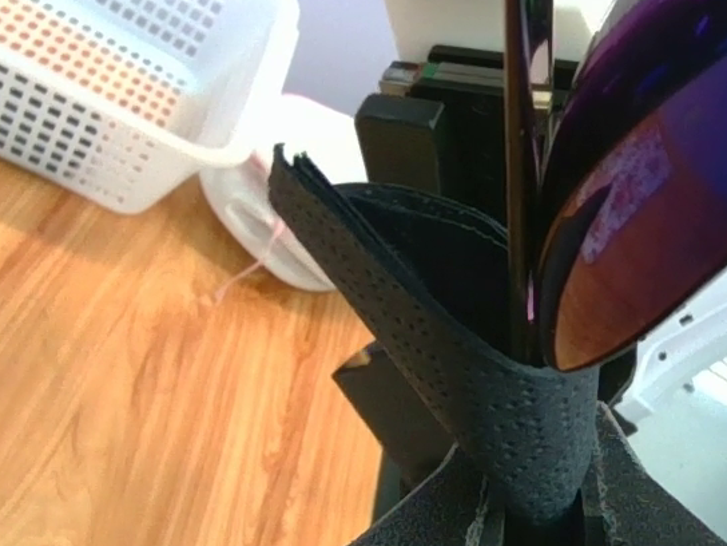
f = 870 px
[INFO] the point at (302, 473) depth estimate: 57 cm
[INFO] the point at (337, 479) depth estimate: 58 cm
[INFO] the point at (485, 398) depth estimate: 10 cm
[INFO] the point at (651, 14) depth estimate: 8 cm
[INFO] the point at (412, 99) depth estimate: 23 cm
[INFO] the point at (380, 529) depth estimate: 9 cm
